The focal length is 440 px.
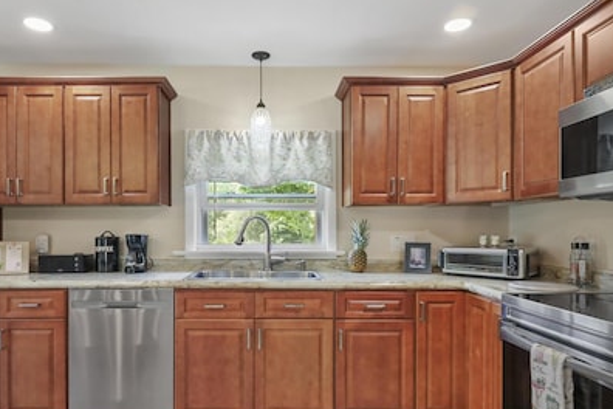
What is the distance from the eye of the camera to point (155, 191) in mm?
2874

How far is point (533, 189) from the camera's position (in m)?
2.46

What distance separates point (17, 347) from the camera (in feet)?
7.95

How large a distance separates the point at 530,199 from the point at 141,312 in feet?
7.50

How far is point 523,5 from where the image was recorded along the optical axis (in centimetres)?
259

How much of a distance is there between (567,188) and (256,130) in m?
1.79

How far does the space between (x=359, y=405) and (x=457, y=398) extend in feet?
1.86

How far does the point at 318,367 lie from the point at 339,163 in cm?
149

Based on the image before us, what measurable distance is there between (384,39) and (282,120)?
89cm

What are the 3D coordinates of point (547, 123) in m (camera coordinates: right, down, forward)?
(1.22, -0.40, 2.37)

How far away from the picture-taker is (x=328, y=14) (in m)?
2.60

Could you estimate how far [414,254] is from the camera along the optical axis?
3.15 metres

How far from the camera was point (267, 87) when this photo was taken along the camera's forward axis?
131 inches

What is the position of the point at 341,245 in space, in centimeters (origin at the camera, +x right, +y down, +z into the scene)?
(25, 31, 328)

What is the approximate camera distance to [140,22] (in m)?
2.63

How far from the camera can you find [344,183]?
3.20m

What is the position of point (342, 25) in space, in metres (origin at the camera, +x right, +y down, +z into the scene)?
(0.21, -1.05, 2.73)

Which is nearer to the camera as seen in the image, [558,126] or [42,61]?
[558,126]

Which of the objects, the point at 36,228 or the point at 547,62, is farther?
the point at 36,228

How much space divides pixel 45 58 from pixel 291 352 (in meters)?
2.62

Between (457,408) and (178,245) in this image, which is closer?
(457,408)
